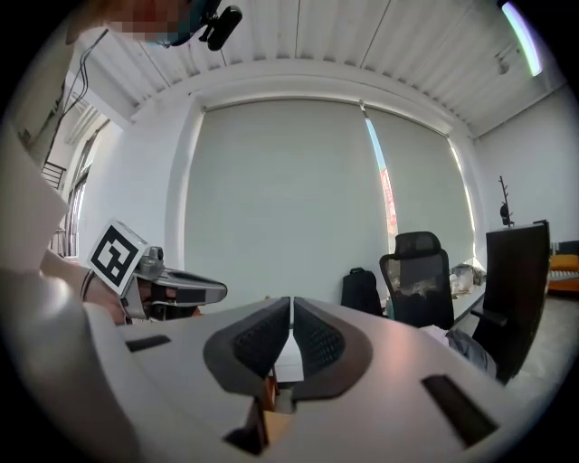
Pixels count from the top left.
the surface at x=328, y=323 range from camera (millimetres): 66
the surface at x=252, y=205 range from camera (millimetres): 1049
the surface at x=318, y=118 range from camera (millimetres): 1131
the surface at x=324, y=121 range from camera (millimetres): 1130
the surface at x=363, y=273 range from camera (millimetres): 989
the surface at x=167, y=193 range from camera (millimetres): 813
